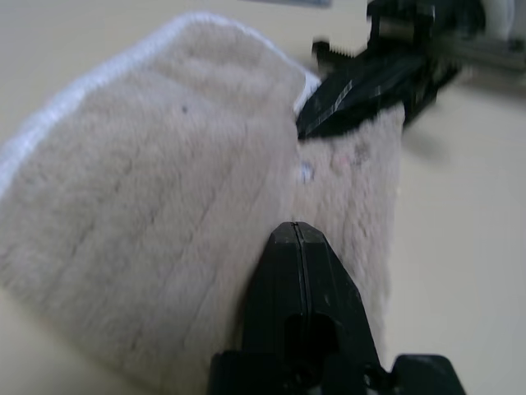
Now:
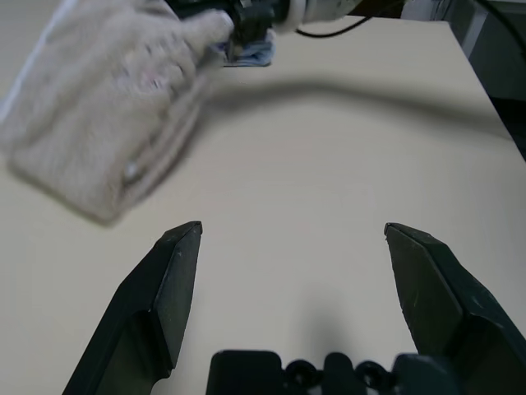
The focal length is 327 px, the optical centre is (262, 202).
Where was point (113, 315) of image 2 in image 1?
on the gripper
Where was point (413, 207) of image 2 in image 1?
out of view
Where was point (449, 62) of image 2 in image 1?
out of view
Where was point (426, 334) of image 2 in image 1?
on the gripper
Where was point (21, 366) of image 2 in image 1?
out of view
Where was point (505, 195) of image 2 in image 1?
out of view
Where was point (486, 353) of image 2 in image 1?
on the gripper
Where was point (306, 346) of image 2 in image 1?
out of view
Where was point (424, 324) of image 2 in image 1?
on the gripper
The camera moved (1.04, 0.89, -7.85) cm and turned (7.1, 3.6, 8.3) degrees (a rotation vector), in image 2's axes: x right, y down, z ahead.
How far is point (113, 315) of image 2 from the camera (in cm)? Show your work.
Same point in image 1: it moves with the camera, so can't triangulate
Depth by eye ≈ 7.4 cm
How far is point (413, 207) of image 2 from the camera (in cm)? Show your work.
Same point in image 1: out of view, so can't triangulate
Depth by eye ≈ 24.1 cm
